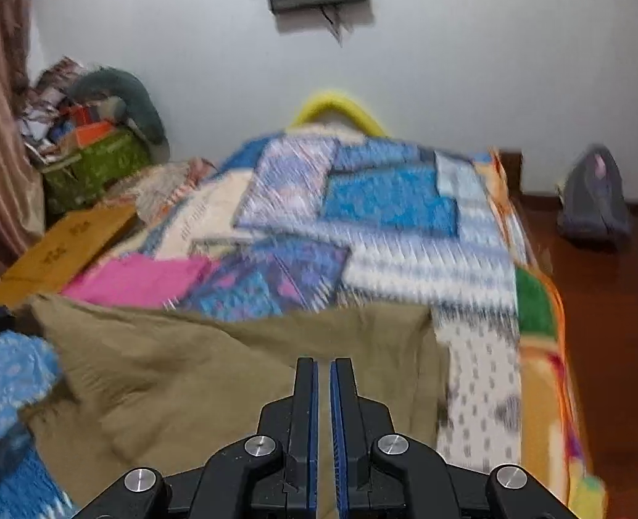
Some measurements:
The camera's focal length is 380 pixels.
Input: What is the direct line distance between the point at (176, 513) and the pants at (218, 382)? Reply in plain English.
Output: 249 mm
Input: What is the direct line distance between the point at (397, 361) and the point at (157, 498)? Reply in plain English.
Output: 318 mm
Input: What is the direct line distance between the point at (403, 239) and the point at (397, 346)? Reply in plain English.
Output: 190 mm
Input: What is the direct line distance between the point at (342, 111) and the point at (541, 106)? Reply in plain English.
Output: 883 mm
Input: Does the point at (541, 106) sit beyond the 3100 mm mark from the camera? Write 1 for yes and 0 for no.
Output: 0
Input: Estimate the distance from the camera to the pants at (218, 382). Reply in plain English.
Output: Its depth is about 300 mm.
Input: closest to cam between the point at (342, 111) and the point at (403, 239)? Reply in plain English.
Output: The point at (403, 239) is closest.
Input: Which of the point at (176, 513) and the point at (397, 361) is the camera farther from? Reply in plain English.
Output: The point at (397, 361) is deeper.
